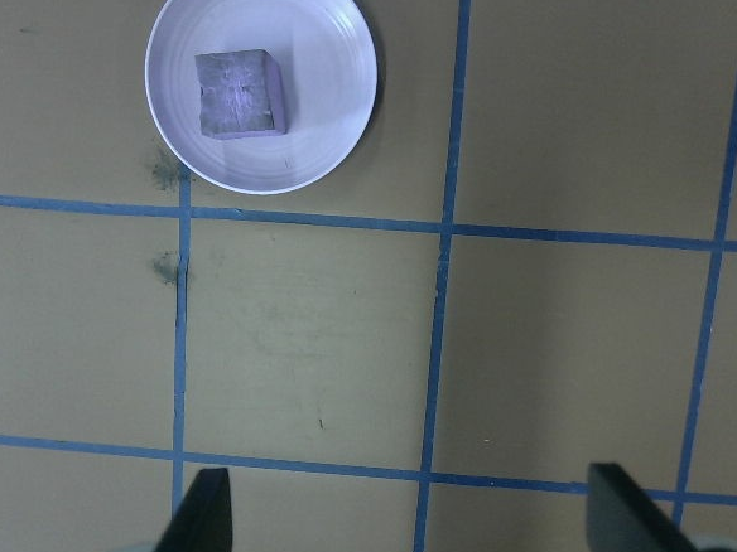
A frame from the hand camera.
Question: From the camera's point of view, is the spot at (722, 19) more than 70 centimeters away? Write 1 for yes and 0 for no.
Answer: 0

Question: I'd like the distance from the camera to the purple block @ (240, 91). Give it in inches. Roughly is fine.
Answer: Maybe 18 inches.

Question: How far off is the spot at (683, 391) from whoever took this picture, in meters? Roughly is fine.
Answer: Close to 0.54 meters.

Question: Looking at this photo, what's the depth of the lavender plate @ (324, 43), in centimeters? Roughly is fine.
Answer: Roughly 51 centimeters from the viewpoint.

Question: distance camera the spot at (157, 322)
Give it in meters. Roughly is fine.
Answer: It's about 0.55 meters away.

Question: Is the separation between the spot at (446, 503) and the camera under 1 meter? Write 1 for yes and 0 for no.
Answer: 1

